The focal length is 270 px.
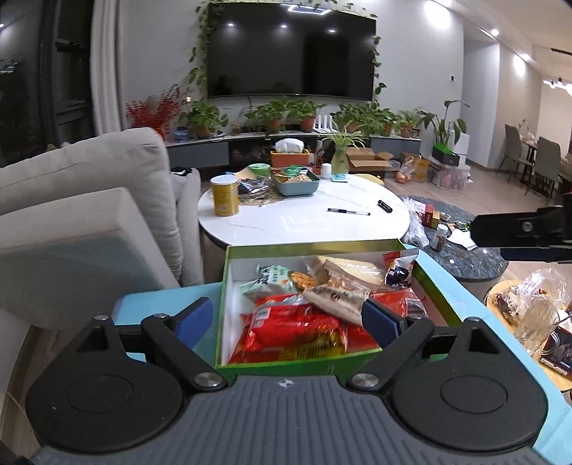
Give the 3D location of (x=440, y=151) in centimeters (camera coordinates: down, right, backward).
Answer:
(-89.0, 157.7, -230.4)

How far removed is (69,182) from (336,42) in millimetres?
2568

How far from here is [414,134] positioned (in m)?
2.561

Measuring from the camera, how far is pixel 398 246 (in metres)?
0.418

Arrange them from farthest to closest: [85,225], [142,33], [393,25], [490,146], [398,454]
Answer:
[490,146] > [393,25] > [142,33] > [85,225] > [398,454]

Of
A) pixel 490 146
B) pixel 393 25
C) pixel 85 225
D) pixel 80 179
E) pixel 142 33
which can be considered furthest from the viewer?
pixel 490 146

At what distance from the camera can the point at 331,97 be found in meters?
2.310

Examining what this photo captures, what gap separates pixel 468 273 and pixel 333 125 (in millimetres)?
2084

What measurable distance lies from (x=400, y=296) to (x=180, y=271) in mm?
538

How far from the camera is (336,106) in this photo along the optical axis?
237.1 centimetres

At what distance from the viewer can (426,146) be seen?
8.664 feet

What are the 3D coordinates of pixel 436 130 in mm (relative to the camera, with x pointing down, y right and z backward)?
(-1238, 1716, -2533)

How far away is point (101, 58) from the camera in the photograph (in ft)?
4.273

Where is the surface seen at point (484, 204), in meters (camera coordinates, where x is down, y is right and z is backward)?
(-0.357, 2.050, -2.209)

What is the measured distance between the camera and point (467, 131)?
3.246 metres

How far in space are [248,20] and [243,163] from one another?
4.410ft

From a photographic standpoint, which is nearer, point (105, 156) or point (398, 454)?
point (398, 454)

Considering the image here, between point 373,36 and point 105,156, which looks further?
point 373,36

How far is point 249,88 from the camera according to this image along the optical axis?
2087mm

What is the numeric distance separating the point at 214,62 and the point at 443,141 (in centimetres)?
252.2

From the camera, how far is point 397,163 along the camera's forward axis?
2.484m

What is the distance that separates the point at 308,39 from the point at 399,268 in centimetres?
243.3

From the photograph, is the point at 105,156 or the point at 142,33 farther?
the point at 142,33
